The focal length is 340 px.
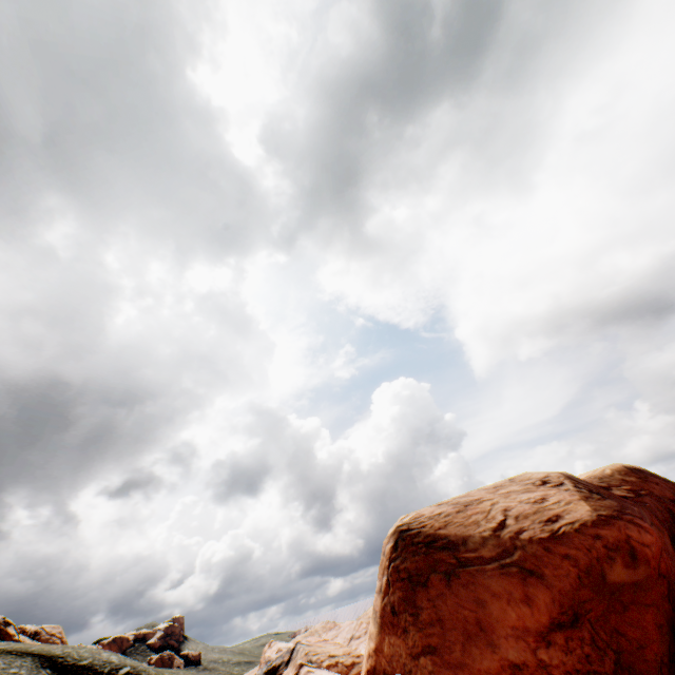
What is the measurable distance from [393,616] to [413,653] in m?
1.19

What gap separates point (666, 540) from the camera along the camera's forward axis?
47.6ft

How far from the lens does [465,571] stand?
441 inches

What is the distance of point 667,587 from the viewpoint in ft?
36.8

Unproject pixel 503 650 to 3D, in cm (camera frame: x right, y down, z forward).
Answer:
(468, 881, 951)

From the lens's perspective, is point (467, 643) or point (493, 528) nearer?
point (467, 643)

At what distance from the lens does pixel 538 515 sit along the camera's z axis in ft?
41.0

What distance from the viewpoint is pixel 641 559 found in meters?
10.7

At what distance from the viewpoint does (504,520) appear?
12742 mm

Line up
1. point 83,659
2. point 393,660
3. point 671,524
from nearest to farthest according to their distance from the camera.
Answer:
point 393,660 → point 671,524 → point 83,659

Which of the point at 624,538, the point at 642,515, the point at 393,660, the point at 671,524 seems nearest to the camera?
the point at 624,538

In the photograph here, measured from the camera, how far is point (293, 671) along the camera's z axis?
13414 millimetres

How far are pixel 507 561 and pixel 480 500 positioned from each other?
3.89m

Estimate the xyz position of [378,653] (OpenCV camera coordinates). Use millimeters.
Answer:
(1471, 11443, 12227)

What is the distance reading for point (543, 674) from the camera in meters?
9.32

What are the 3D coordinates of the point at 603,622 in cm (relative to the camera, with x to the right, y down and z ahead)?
(807, 864, 1023)

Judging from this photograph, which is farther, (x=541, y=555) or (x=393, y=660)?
(x=393, y=660)

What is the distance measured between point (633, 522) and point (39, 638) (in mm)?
100091

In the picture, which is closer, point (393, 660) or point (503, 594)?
point (503, 594)

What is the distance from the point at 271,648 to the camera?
80.9ft

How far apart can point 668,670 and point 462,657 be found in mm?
6052

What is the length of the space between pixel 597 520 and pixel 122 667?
53597mm

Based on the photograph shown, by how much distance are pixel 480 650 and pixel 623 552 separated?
18.0ft
